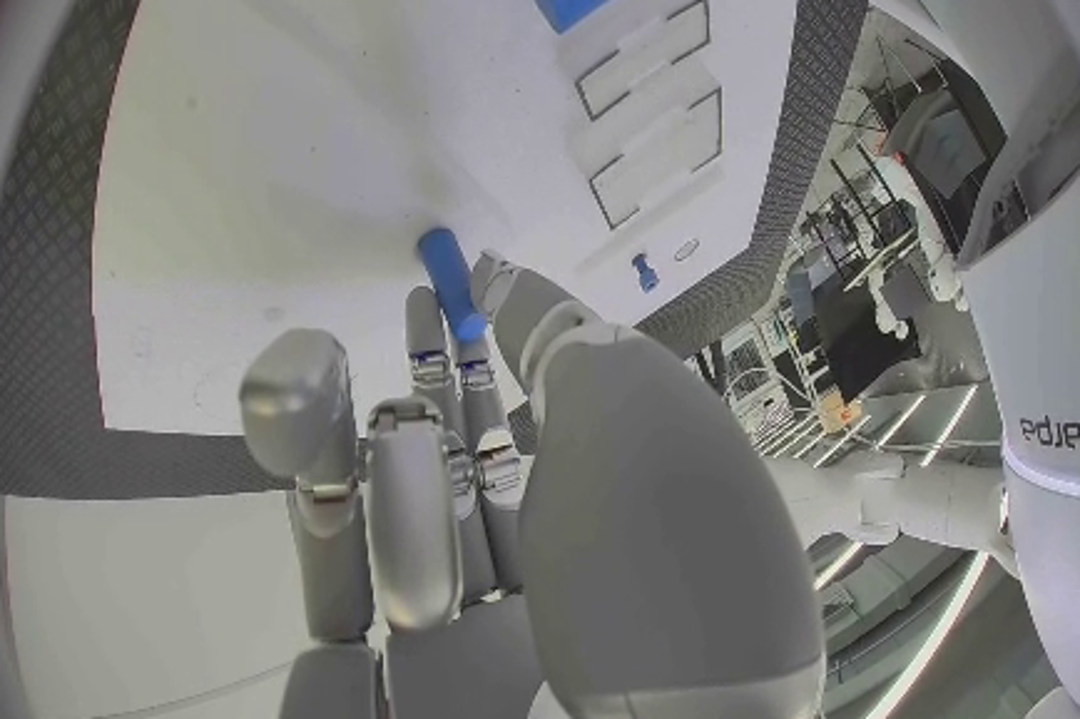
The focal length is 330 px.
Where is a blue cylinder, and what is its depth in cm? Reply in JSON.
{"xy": [439, 250], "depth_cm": 12.7}
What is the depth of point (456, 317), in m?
0.12
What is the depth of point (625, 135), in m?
0.12
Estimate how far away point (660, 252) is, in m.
0.24
